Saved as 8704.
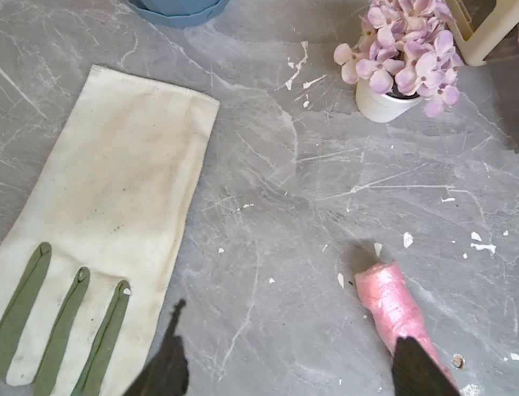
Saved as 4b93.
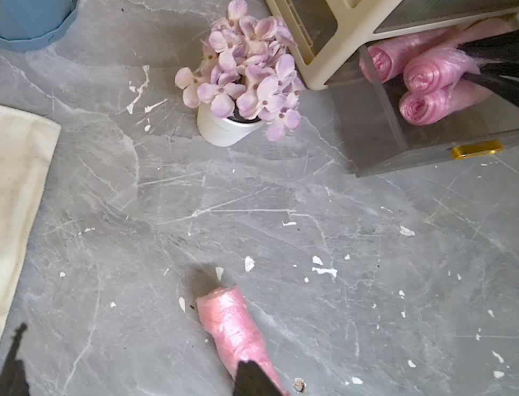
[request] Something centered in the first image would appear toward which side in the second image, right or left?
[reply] Left
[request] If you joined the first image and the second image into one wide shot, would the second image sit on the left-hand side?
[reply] No
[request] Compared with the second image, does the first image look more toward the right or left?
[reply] Left
